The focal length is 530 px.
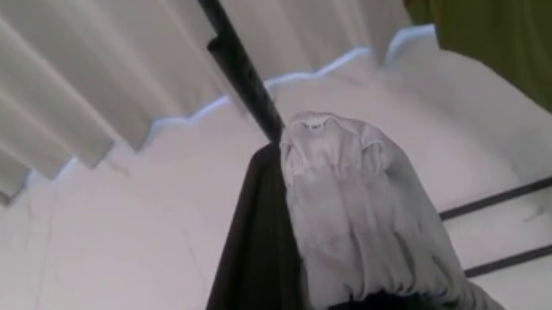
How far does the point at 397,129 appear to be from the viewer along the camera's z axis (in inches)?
52.52

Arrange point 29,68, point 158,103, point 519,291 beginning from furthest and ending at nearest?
point 158,103 > point 29,68 > point 519,291

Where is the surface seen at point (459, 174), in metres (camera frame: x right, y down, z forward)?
(0.420, 0.045, 1.212)

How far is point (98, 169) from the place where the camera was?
1.65 m

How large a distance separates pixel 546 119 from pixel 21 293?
146.9cm

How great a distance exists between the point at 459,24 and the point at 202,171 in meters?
0.92

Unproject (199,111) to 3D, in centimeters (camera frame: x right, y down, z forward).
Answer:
(-23.7, -13.4, 161.9)

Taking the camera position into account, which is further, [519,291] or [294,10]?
[294,10]

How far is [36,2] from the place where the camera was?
4.091ft

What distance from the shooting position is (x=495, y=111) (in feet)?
4.17

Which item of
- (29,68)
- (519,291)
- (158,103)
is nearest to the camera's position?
(519,291)

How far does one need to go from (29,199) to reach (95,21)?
71.0 centimetres

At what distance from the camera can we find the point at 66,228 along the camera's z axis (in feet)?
5.12

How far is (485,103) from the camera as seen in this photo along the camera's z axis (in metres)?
1.29

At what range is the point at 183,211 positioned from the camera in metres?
1.44

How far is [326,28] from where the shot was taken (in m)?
1.44

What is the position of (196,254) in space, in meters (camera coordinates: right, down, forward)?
(-0.207, 0.260, 1.346)

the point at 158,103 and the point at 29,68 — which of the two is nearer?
the point at 29,68

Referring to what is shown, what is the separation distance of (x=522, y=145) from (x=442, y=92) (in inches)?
9.69

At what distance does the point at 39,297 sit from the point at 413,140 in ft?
3.67

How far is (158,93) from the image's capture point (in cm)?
154.7

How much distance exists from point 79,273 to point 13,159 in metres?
0.47

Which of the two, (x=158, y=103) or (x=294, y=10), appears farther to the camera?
(x=158, y=103)
